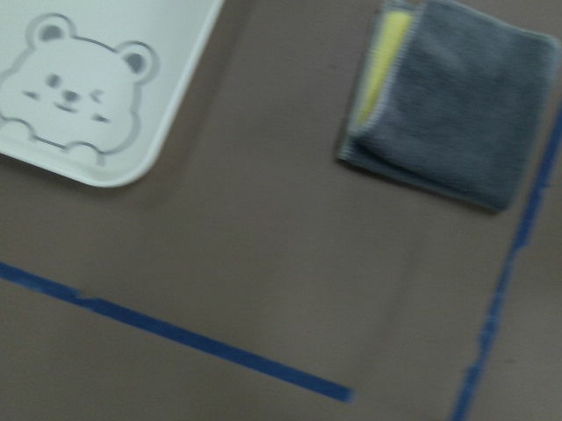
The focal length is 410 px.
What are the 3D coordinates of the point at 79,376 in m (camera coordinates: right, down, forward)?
(-0.131, 0.108, 0.261)

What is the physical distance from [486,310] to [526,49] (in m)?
0.182

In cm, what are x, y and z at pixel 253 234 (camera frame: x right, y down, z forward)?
(-1.9, 1.7, 27.2)

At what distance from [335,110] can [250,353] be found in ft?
0.571

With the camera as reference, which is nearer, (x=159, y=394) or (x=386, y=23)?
(x=159, y=394)

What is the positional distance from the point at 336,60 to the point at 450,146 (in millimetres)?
97

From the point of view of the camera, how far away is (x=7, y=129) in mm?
272

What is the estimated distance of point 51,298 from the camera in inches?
10.47

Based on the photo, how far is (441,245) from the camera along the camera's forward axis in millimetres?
275

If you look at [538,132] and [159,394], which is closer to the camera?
[159,394]

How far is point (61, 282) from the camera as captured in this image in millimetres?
266

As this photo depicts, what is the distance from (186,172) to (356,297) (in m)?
0.142

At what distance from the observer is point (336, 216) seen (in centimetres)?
27.5

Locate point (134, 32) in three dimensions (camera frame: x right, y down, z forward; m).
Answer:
(-0.102, -0.123, 0.281)

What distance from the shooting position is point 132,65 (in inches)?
10.98

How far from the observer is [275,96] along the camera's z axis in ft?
0.922

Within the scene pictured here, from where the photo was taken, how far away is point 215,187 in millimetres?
274

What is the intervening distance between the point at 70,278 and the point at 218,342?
10.6 centimetres

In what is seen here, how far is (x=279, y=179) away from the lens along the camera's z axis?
0.276 m

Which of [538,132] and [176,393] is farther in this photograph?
[538,132]

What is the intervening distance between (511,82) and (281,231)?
0.611 ft
